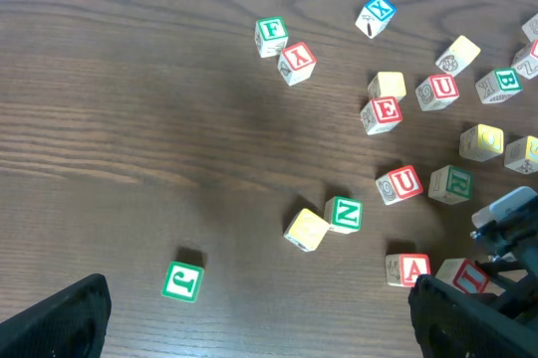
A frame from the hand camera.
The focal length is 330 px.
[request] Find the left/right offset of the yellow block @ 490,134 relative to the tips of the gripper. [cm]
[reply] It's 25.8 cm to the right.
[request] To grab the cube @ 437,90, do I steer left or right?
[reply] Right.
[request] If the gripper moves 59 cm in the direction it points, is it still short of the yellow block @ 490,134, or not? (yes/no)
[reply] No.
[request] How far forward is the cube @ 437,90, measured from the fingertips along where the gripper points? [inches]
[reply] About 11.9 in.
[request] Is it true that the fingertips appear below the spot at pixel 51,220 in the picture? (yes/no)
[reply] Yes.
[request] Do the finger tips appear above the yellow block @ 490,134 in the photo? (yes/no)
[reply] No.
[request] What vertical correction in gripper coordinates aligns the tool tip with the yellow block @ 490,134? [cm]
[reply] Shift 3.9 cm down.
